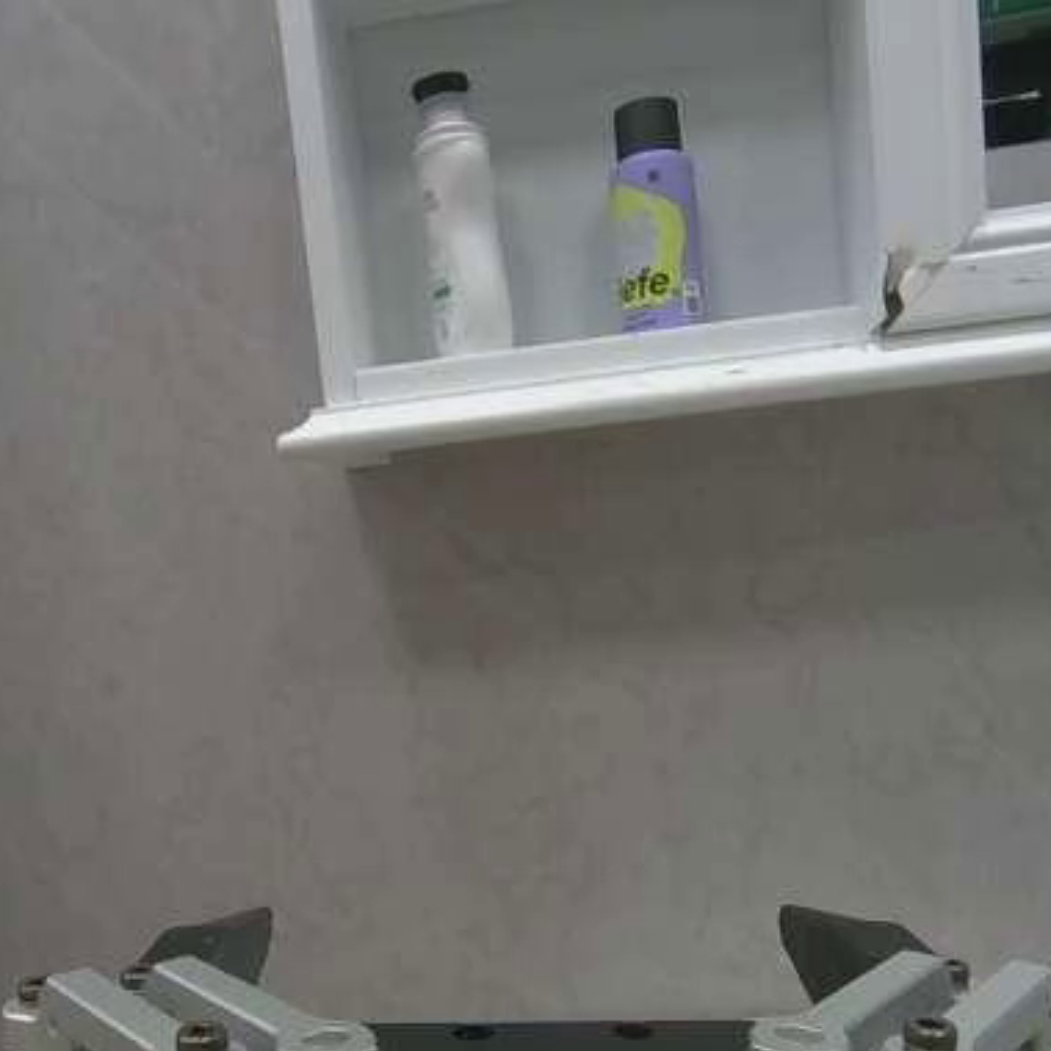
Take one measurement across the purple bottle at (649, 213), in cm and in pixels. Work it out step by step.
True size ≈ 4.4 cm
Endpoints: (614, 217), (699, 209)
Size in pixels = sqrt((699 - 614)^2 + (217 - 209)^2) = 85 px
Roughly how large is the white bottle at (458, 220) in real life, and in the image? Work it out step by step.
True size ≈ 14.5 cm
Endpoints: (437, 73), (477, 352)
Size in pixels = sqrt((477 - 437)^2 + (352 - 73)^2) = 282 px
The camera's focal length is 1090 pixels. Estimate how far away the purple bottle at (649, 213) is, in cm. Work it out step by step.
Depth = focal length * true size / size in pixels = 1090 * 4.4 / 85 = 56.4 cm
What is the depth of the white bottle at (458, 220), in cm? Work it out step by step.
Depth = focal length * true size / size in pixels = 1090 * 14.5 / 282 = 56.0 cm
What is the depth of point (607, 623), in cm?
65.5
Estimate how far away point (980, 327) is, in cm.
50.0
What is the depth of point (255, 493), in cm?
67.6
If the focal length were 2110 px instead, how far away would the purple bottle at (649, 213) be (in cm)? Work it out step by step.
Depth = focal length * true size / size in pixels = 2110 * 4.4 / 85 = 109.2 cm
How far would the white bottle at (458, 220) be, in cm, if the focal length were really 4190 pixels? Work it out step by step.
Depth = focal length * true size / size in pixels = 4190 * 14.5 / 282 = 215.4 cm
